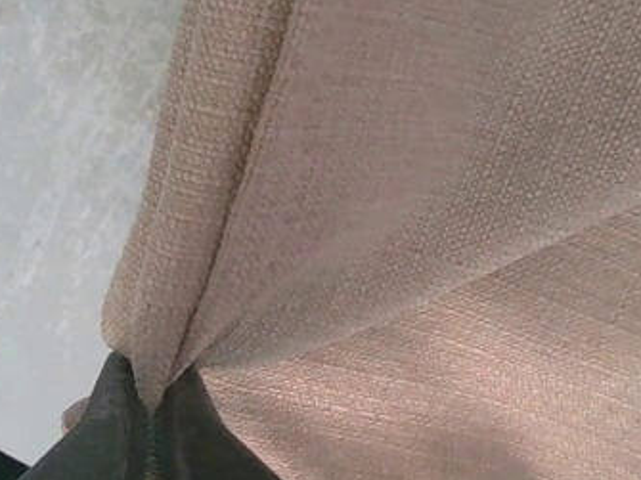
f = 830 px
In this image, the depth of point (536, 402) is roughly 18.6 centimeters.
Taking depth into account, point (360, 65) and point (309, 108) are 1.1 centimeters apart.
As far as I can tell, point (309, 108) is 14.2 centimeters from the camera.
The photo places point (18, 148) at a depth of 17.1 centimeters.
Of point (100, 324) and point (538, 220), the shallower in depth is point (538, 220).
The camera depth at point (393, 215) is 15.6 centimeters.
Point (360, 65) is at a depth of 14.3 centimeters.
